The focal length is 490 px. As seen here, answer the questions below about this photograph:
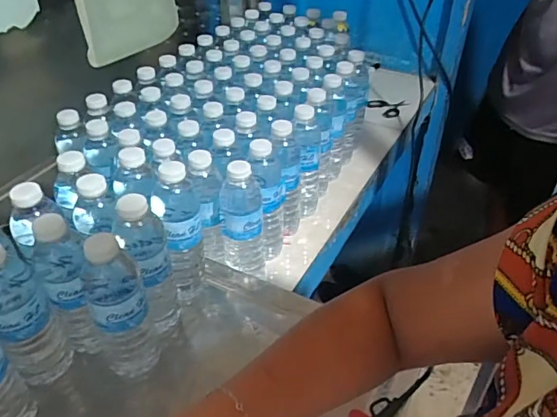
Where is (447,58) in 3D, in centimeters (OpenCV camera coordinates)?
(44.4, -39.5, 127.6)

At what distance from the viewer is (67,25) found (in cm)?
100.0

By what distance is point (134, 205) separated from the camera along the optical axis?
0.509 metres

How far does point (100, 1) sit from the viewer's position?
2.571ft

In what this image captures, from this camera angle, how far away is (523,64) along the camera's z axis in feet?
4.076

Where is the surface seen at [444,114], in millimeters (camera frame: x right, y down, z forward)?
(470, -266, 1373)

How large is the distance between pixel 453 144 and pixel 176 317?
1.488 m

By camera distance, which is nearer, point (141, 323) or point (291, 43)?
point (141, 323)

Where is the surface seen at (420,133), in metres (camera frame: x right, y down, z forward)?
(0.407, -0.214, 1.388)

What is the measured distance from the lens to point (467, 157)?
5.145 ft

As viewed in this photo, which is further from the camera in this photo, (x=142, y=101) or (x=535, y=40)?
(x=535, y=40)

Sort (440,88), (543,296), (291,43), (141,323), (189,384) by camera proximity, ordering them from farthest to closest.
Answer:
1. (440,88)
2. (291,43)
3. (189,384)
4. (141,323)
5. (543,296)

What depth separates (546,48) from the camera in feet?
3.856

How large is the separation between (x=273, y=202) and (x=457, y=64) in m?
0.850

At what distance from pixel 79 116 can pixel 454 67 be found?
0.976 m

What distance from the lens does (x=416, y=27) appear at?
4.179 ft

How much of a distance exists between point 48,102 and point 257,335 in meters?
0.561

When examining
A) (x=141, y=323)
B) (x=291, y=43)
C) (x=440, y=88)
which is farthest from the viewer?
(x=440, y=88)

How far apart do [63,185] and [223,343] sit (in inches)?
11.73

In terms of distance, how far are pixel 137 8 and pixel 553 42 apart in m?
0.953

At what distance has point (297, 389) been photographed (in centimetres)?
36.4

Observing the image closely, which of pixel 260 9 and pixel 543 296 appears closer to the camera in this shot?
pixel 543 296

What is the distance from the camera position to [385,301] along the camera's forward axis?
408mm
